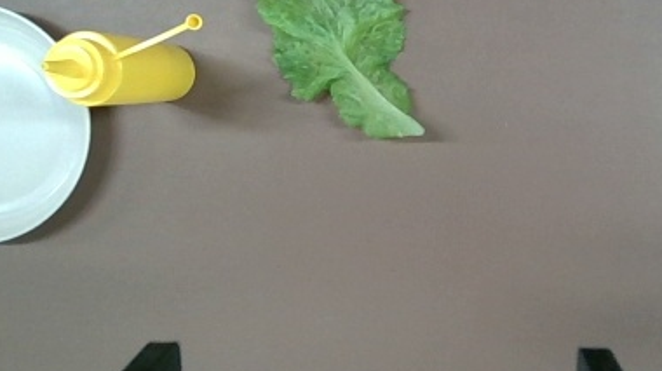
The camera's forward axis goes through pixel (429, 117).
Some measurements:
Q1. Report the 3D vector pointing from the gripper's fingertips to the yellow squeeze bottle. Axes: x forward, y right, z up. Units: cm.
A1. (27.3, -18.4, 9.3)

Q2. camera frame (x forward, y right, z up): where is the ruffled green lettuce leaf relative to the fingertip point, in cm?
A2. (37.9, -6.3, 12.6)

